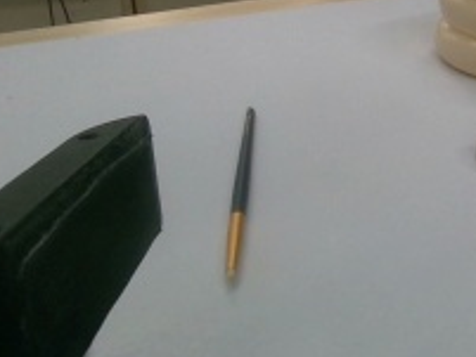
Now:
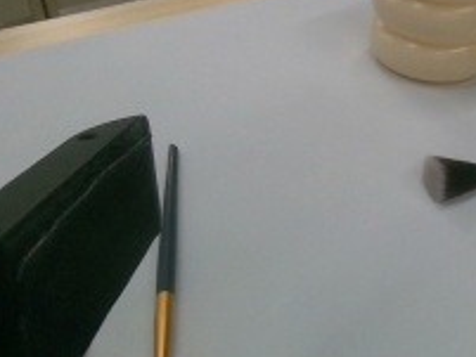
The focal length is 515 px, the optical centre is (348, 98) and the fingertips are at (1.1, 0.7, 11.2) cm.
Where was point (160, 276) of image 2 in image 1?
[235, 199]
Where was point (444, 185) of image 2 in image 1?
out of view
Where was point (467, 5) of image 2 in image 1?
out of view
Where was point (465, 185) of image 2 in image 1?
out of view
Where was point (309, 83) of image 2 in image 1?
[374, 74]
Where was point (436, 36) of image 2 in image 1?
out of view
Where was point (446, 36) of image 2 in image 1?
out of view
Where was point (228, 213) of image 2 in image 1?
[295, 164]
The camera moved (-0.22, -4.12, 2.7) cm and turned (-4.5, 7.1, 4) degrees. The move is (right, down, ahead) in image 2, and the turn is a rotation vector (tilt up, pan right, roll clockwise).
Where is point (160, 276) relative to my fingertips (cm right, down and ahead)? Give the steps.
In image 1: (235, 199)
Lens distortion: small
Without the rotation = (235, 199) rotated by (4.5, -7.1, -4) degrees = (174, 170)
Shift in y = 170 − 276 = -106 px
Pixels from centre = 170 − 98 = 72 px
Depth = (focal length × move down − pixels from centre × move ahead) / shift = (515 × (-4.12) − 72 × 2.7) / (-106) = (-2121.8 − 194.4) / (-106) = -2316.2 / (-106) = 21.9 cm
Right of the camera = (x − centre x) × depth / focal length = (160 − 348) × 21.9 / 515 = -8.0 cm
Down from the camera = (y − centre y) × depth / focal length = (276 − 98) × 21.9 / 515 = 7.6 cm
From the fingertips = (right, down, depth) − fingertips = (-8.0, 7.6, 21.9) − (1.1, 0.7, 11.2) = (-9.1, 6.9, 10.7) cm
Would the fingertips close on that exact spot? no
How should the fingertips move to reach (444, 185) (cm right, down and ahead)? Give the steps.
In image 1: out of view, so can't triangulate
Depth by eye ≈ 27.5 cm
Right of the camera = (x − centre x) × depth / focal length = (444 − 348) × 27.5 / 515 = 5.1 cm
Down from the camera = (y − centre y) × depth / focal length = (185 − 98) × 27.5 / 515 = 4.6 cm
From the fingertips = (right, down, depth) − fingertips = (5.1, 4.6, 27.5) − (1.1, 0.7, 11.2) = (4.0, 3.9, 16.3) cm
Would the fingertips close on that exact spot? no
